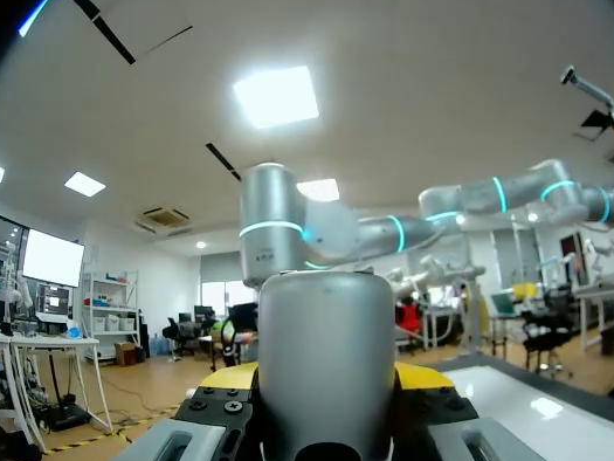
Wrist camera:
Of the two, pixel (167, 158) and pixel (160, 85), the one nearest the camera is pixel (160, 85).
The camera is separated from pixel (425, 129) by 2.26 metres.
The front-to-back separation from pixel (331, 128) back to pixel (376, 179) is 0.93 metres.
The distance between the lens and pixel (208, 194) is 3.41 metres.
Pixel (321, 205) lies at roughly 0.43 metres from the camera.
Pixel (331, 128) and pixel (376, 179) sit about 1.22 metres from each other.
